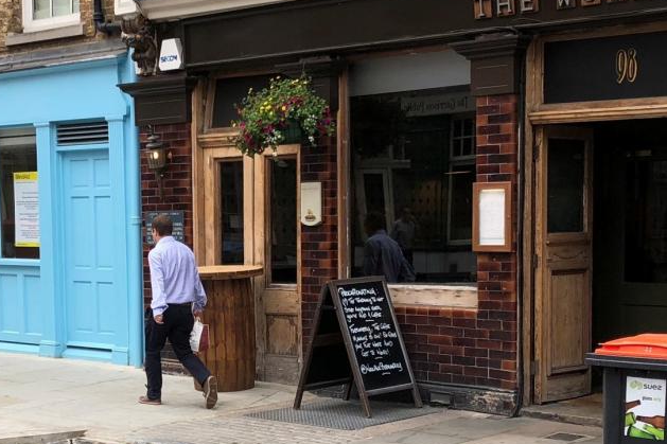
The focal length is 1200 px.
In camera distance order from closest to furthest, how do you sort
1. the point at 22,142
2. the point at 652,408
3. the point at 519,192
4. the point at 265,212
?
the point at 652,408, the point at 519,192, the point at 265,212, the point at 22,142

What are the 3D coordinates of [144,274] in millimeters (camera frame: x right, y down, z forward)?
(-2042, 577, 12868)

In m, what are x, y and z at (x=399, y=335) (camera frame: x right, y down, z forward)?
(0.56, 0.98, 10.53)

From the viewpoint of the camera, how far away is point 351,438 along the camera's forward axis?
9.25 meters

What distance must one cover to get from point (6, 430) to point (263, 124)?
3.54 meters

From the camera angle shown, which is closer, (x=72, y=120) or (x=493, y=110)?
(x=493, y=110)

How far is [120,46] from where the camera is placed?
12777mm

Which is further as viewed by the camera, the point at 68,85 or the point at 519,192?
the point at 68,85

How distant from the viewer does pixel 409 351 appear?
35.3 feet

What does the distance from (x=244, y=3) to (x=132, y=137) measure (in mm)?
2252

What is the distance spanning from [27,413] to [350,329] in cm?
295

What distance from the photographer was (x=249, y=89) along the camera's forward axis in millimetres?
11966

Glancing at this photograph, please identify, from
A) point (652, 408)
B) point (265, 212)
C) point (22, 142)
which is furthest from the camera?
point (22, 142)

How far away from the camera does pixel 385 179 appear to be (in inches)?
438

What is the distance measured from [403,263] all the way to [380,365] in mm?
1107

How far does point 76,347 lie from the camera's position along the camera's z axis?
13727 millimetres

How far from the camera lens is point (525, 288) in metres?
10.2

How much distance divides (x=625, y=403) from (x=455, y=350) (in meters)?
4.20

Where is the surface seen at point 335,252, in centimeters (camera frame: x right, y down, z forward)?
(2, 29, 1128)

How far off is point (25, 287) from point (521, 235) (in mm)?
6662

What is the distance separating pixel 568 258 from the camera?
34.7 ft

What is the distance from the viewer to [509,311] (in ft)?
33.2

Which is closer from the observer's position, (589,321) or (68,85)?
(589,321)
